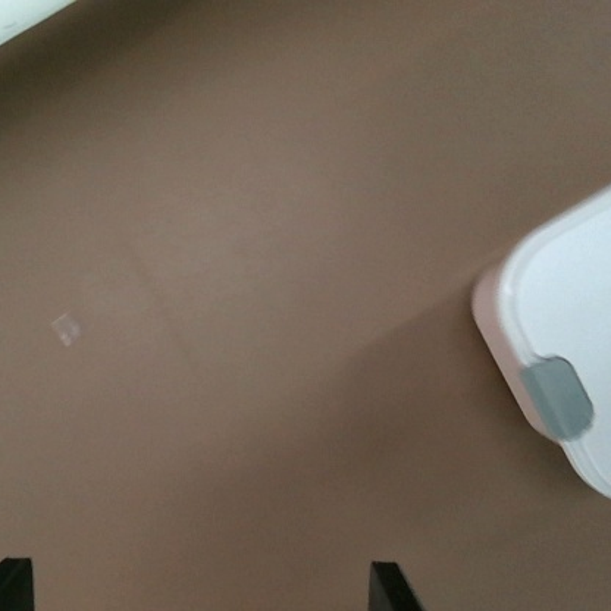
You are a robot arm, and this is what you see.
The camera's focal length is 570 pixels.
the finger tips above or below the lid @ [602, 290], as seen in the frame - Below.
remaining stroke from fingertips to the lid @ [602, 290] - 26 centimeters.
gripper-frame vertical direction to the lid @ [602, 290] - Up.
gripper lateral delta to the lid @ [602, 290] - 28 centimeters right.
